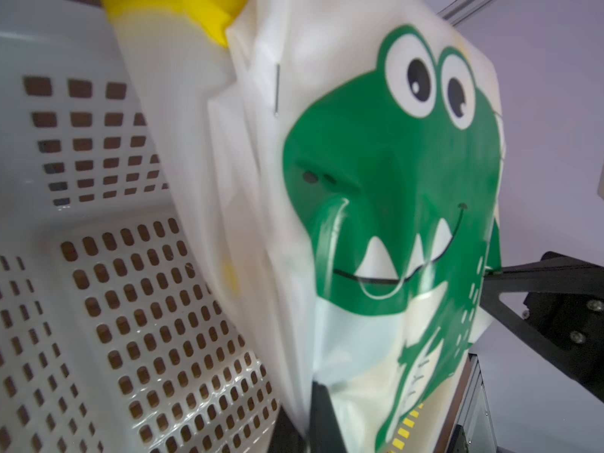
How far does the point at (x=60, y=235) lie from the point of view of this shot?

163 millimetres

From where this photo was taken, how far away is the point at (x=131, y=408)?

164 millimetres

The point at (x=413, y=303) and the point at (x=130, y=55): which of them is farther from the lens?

the point at (x=413, y=303)

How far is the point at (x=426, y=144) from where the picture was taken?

96 millimetres

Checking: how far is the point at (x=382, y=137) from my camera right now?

84 millimetres

